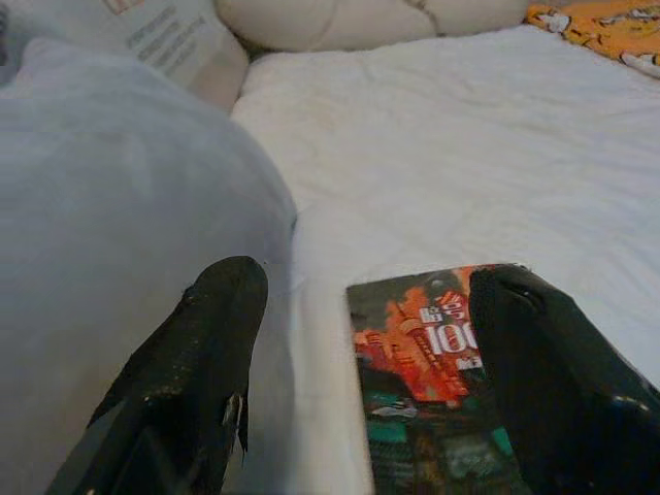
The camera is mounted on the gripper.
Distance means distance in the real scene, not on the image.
| d(pixel [201, 329], pixel [581, 220]) | 45.6 cm |
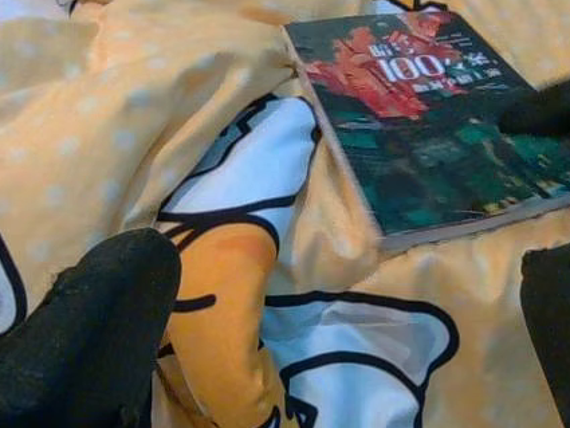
| d(pixel [236, 313], pixel [366, 360]) | 8.2 cm |
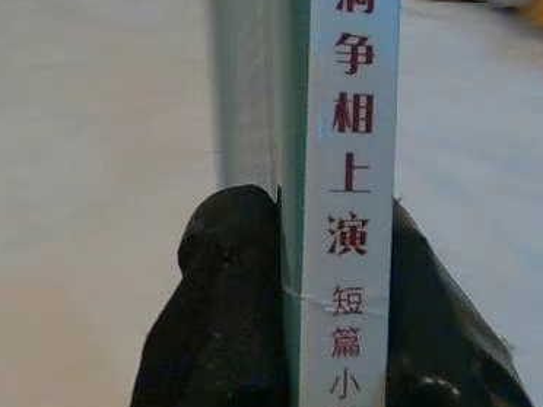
| d(pixel [453, 156], pixel [383, 283]) | 36.0 cm |
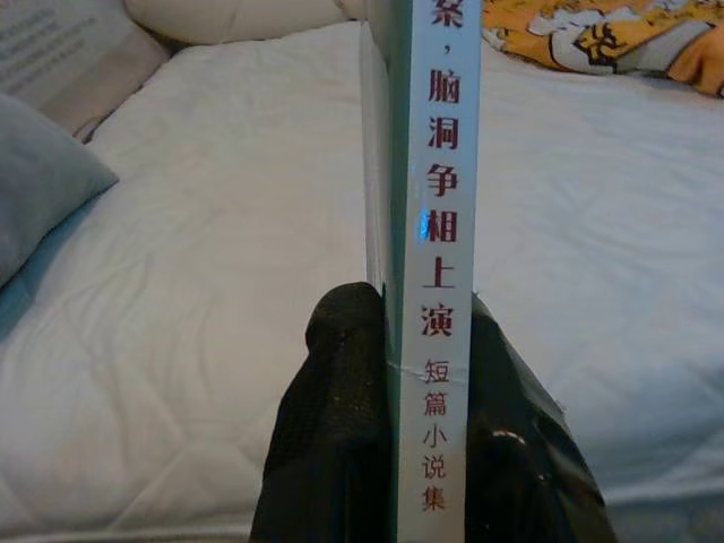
| d(pixel [95, 406], pixel [525, 290]) | 35.4 cm |
